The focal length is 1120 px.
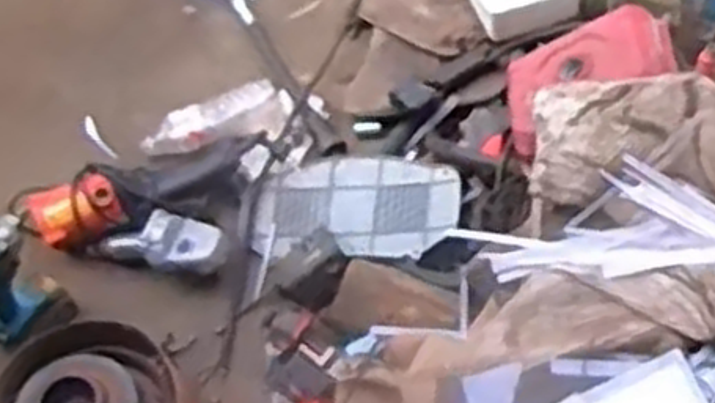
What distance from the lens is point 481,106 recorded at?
1754 millimetres

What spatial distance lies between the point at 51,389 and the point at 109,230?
0.264 metres

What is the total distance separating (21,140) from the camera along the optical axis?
188.6 centimetres

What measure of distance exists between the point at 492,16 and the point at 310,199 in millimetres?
404

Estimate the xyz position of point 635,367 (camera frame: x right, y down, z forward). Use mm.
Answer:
(186, 111, 729)

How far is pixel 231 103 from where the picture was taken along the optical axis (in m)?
1.826

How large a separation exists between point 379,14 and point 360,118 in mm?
200

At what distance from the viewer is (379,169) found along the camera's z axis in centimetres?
173.1

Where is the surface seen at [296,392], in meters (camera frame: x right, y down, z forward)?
(-0.087, 0.272, 1.602)

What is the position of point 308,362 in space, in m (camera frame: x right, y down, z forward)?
(-0.069, 0.230, 1.608)

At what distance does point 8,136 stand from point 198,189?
38.4 cm

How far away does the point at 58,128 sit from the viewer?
1892 mm

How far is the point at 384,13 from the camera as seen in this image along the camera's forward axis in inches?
74.61

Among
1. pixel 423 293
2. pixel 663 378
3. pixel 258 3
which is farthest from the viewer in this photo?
pixel 258 3

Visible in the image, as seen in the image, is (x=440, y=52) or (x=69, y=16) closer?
(x=440, y=52)

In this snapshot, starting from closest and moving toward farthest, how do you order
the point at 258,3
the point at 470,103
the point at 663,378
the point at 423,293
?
the point at 663,378 < the point at 423,293 < the point at 470,103 < the point at 258,3

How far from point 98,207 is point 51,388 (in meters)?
0.289

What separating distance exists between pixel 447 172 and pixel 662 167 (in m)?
0.910

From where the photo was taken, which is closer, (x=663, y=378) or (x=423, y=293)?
(x=663, y=378)

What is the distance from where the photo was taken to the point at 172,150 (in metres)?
1.806

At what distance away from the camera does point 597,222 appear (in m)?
0.790

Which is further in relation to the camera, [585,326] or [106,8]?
[106,8]

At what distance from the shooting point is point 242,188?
1.733 metres
